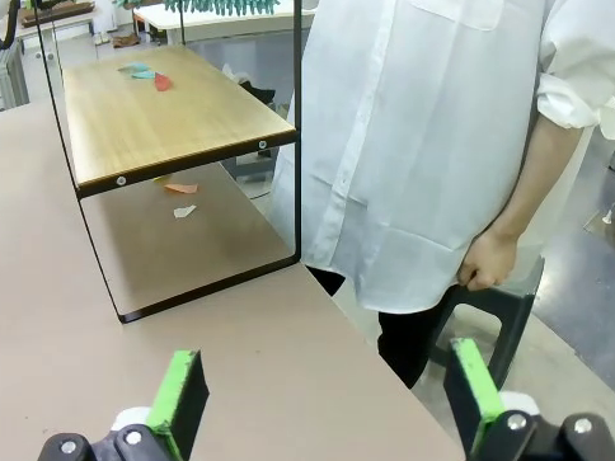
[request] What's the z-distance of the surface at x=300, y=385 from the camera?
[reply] 390 millimetres
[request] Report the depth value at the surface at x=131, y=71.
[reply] 585 millimetres
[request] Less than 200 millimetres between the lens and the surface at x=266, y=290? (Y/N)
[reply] N
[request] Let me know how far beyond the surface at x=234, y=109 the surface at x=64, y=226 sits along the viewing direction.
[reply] 95 millimetres
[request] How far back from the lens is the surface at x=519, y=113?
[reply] 455 millimetres
